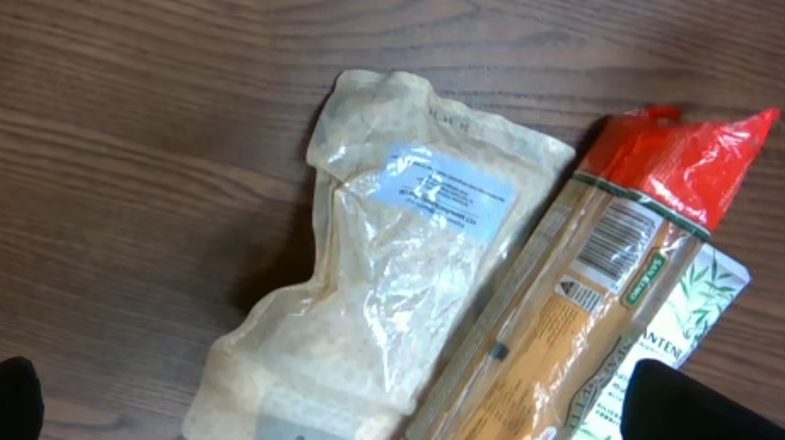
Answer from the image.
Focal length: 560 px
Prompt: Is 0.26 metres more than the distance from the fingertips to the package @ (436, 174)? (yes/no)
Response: Yes

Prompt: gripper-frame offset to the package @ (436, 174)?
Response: Right: 0.058 metres / down: 0.042 metres / forward: 0.189 metres

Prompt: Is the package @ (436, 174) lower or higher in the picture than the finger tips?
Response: Higher

